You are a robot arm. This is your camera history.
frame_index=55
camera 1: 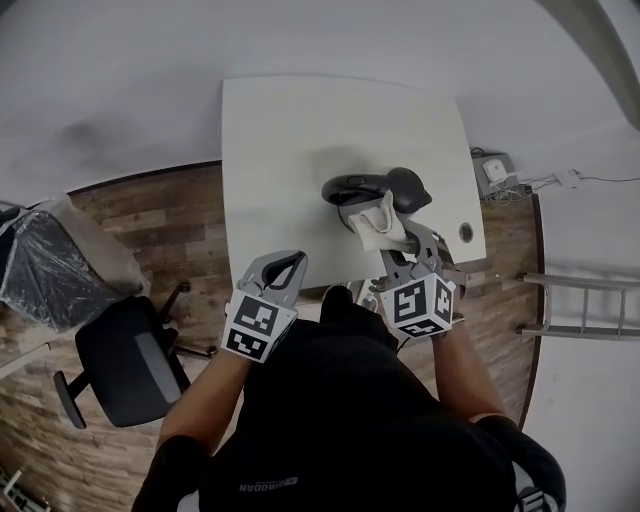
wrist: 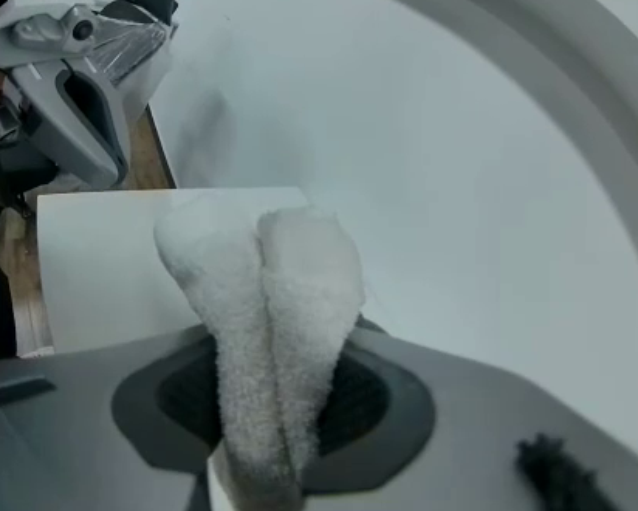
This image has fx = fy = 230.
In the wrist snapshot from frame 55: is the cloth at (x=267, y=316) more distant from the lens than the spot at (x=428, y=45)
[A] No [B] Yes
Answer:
[A]
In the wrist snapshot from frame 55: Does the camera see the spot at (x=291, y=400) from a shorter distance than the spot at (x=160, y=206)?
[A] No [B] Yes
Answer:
[B]
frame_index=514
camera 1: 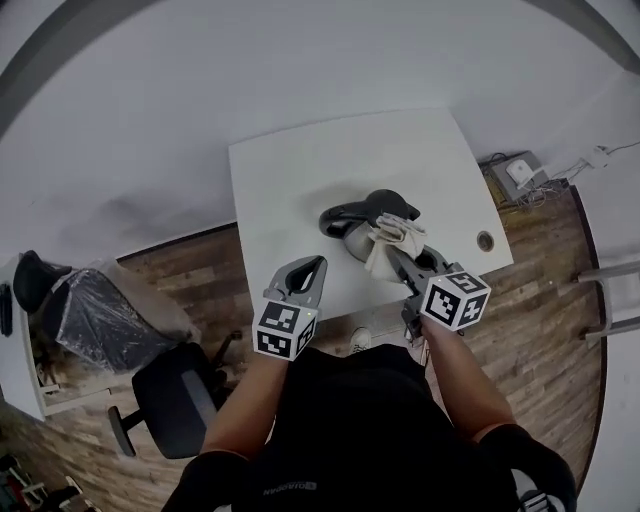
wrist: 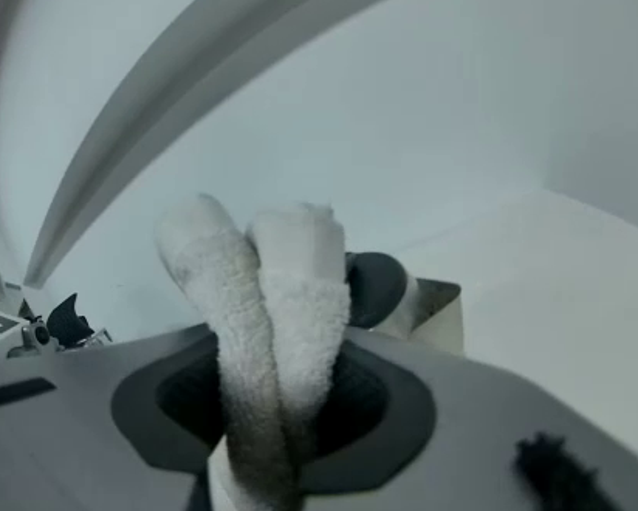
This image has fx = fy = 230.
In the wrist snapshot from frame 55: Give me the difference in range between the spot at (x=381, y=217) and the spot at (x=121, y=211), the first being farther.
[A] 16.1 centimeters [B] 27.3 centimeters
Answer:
[B]
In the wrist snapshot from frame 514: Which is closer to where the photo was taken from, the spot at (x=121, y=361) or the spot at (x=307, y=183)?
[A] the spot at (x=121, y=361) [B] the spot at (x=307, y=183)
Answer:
[A]
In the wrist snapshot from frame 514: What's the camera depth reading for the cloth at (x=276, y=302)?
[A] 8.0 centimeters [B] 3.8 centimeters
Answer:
[A]
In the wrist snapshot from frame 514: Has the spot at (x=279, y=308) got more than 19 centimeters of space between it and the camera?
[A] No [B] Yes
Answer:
[A]
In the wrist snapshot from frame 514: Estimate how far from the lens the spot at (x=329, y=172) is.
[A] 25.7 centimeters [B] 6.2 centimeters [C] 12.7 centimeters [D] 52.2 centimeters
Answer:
[D]
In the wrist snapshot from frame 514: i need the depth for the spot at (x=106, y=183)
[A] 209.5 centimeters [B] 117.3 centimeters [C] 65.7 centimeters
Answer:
[C]
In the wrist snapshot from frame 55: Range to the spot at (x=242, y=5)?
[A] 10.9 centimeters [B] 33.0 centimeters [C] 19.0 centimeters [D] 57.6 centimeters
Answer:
[D]
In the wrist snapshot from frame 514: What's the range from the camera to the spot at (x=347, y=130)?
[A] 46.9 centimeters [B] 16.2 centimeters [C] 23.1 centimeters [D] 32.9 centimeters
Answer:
[A]
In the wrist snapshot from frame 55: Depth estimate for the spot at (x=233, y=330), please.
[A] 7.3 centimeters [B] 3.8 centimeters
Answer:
[A]
